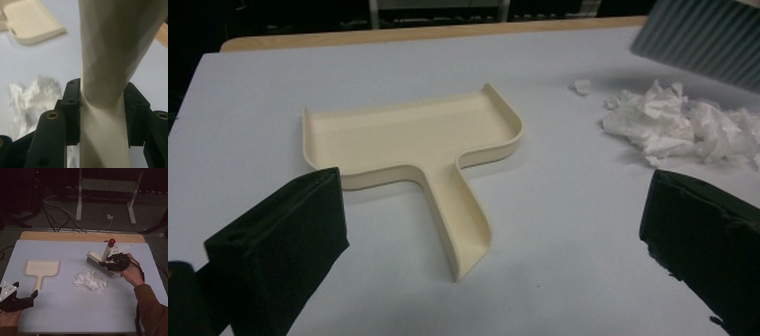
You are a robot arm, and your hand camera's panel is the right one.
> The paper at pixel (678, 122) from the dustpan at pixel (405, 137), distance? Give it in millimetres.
About 238 millimetres
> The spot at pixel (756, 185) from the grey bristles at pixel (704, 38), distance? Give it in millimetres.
About 138 millimetres
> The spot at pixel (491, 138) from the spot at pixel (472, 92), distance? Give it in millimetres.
About 66 millimetres
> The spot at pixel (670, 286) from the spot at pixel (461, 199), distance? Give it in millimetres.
About 139 millimetres
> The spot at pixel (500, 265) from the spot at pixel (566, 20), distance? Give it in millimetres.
About 566 millimetres
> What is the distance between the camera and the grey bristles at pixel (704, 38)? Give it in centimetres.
About 27.8 centimetres
